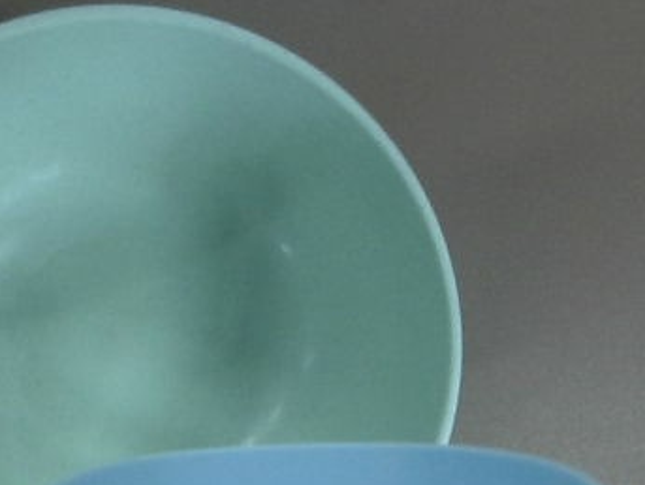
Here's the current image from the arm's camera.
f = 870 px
I need to know which of pixel [158, 435] and pixel [625, 147] is farther from the camera. -> pixel [625, 147]
Who is nearer to the camera, pixel [292, 288] or pixel [565, 312]? -> pixel [292, 288]
Depth reading at pixel [548, 401] in cm? Round it. -> 26
What's the camera depth reading for pixel [613, 143] in cm? Round it. -> 28
Pixel [435, 25]: less than 21 centimetres from camera? -> no
